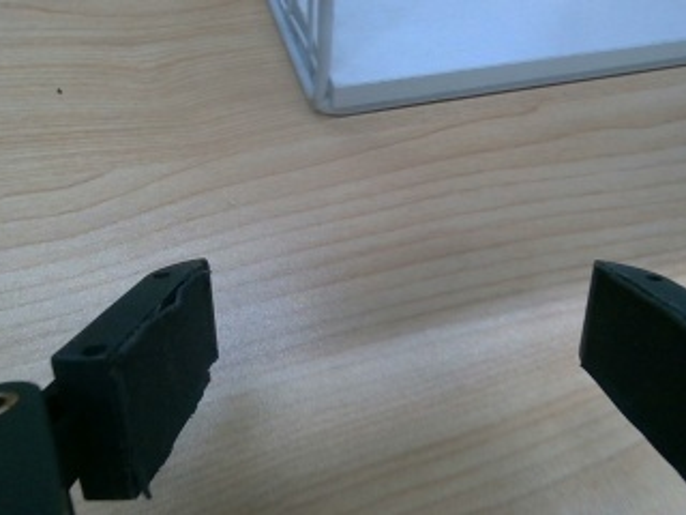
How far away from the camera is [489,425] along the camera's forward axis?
11.7 cm

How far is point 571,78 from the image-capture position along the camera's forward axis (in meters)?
0.186

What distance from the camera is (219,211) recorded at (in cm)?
14.3

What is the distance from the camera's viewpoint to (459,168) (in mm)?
161

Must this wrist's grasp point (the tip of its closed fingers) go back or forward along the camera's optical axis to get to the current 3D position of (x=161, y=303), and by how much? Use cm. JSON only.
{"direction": "back", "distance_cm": 3.6}

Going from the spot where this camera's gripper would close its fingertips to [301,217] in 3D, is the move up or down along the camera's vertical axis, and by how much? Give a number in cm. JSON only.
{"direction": "up", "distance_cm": 2.0}

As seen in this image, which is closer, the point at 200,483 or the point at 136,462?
the point at 136,462

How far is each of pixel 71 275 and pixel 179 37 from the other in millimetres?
107

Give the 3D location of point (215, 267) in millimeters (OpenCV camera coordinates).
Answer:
(-36, 3, 134)

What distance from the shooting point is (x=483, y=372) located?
0.408 ft

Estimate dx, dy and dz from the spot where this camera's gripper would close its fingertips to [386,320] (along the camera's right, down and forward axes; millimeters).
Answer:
(1, 10, 17)

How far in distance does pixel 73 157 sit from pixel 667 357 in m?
0.164

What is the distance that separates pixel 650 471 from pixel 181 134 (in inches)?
6.63

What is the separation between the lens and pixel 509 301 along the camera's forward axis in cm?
13.6

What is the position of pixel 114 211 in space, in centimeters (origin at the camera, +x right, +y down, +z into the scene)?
(-6.8, -1.4, 14.0)

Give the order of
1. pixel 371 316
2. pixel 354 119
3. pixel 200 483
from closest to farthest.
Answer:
pixel 200 483
pixel 371 316
pixel 354 119

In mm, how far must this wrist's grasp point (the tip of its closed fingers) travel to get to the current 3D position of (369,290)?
21

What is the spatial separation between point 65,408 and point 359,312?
0.079 meters

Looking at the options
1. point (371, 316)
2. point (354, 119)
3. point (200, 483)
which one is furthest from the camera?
point (354, 119)

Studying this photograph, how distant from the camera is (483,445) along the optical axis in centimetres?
11.5

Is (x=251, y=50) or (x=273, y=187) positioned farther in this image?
(x=251, y=50)

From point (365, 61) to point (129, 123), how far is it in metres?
0.083

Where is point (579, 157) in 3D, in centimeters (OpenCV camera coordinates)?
(8.7, -3.7, 16.9)

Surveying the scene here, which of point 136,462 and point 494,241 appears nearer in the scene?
point 136,462

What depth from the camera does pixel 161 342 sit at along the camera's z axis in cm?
7.5

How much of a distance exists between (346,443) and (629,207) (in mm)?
125

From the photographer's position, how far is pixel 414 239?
144mm
